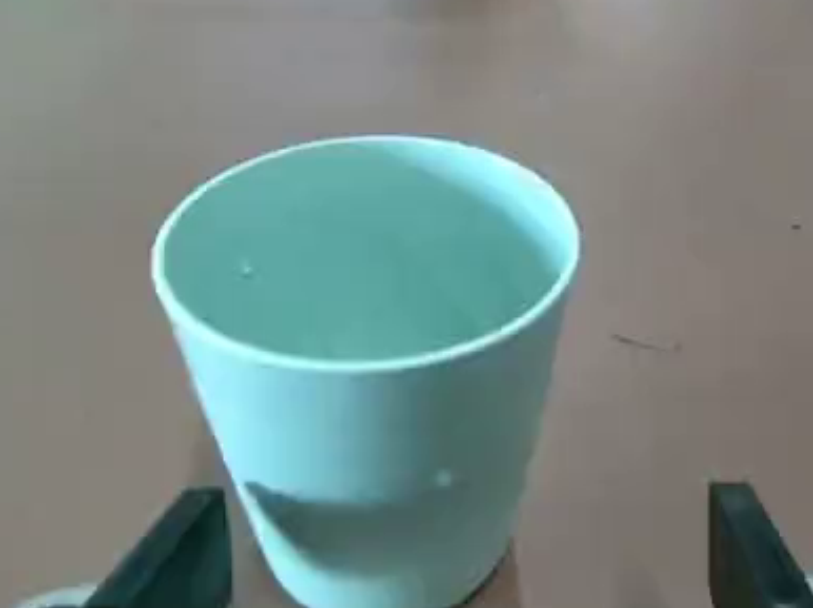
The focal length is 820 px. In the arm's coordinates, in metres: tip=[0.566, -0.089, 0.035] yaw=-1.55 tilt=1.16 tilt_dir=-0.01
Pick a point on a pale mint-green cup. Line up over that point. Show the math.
Pale mint-green cup: at (367, 377)
Spot straight below the gripper: (475, 510)
Error right in the image ≈ -0.015 m
Error up in the image ≈ -0.017 m (measured in the arm's xy plane; from this camera angle, the point appears above the landing spot)
Image right, in the arm's axes = (cos(yaw), sin(yaw)) = (cos(-1.55), sin(-1.55)) = (0.021, -1.000)
Image up, in the arm's axes = (-sin(yaw), cos(yaw)) = (1.000, 0.021)
Move = error right × image right + error up × image up = -0.015 × (0.021, -1.000) + (-0.017) × (1.000, 0.021) = (-0.017, 0.015) m
Target = tip + move = (0.566, -0.089) + (-0.017, 0.015) = (0.549, -0.074) m
Length of the move = √((-0.017)² + 0.015²) = 0.023 m
Lined up before moving (within 0.02 m)? 0.023 ≥ 0.02, so no
